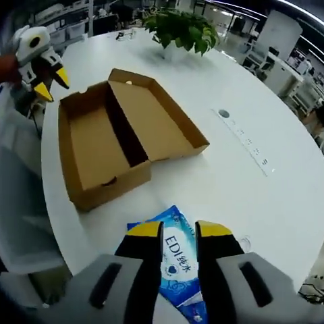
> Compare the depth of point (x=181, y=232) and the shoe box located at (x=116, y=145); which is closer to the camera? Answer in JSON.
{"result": "point (x=181, y=232)"}
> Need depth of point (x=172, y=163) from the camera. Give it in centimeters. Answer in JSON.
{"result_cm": 33.3}
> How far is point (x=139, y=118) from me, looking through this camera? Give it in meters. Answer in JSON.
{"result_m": 0.293}
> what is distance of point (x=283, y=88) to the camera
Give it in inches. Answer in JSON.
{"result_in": 67.1}
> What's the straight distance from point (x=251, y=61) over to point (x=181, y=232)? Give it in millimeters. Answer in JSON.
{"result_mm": 3517}
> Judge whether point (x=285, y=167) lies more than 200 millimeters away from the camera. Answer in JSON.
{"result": true}
